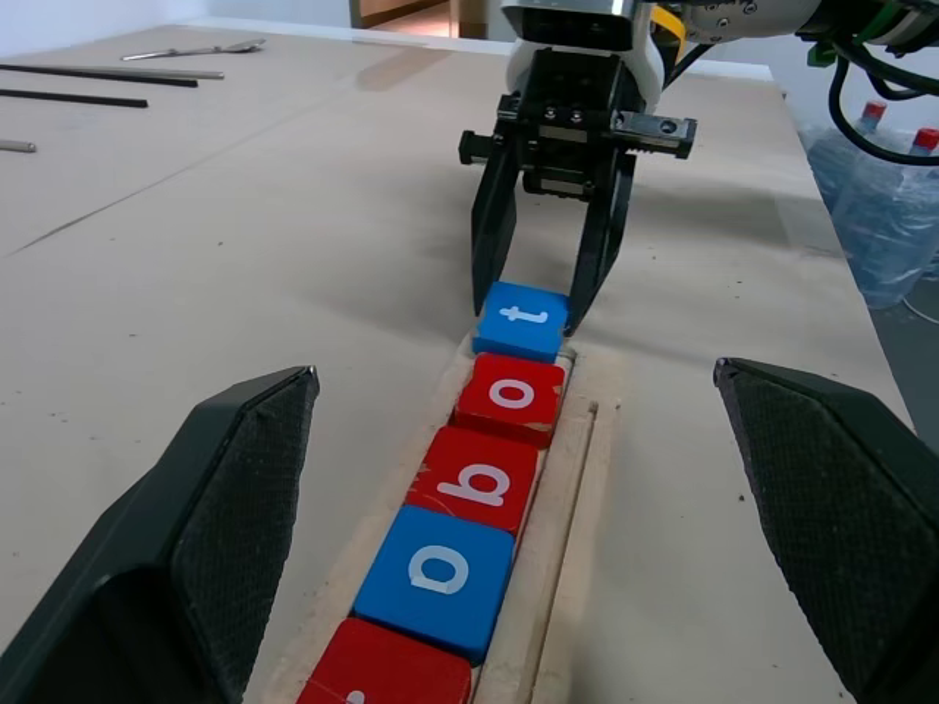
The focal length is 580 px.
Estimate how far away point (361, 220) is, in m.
0.30
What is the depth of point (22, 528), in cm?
15.3
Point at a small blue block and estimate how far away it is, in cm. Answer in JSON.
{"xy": [437, 575], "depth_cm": 13.2}
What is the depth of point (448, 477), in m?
0.16
